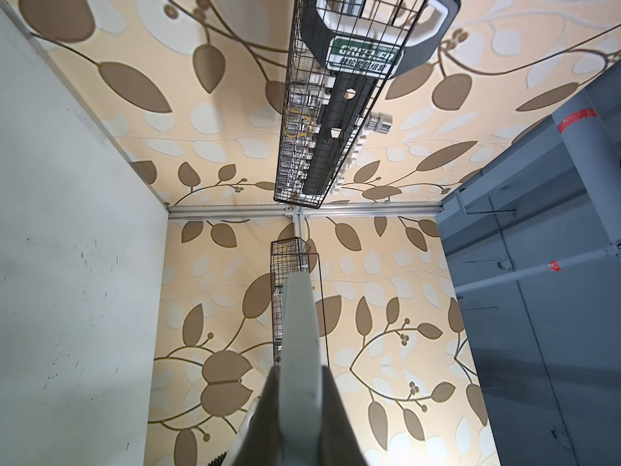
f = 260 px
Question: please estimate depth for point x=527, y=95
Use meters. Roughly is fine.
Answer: 0.55

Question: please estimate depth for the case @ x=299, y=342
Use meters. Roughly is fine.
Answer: 0.07

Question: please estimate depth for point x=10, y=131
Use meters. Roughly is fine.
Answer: 0.29

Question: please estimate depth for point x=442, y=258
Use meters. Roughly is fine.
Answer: 0.94

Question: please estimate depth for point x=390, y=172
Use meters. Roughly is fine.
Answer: 0.76

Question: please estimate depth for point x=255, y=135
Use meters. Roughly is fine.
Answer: 0.56

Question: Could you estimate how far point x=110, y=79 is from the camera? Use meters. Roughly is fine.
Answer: 0.41

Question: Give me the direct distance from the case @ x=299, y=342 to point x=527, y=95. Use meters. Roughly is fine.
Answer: 0.71

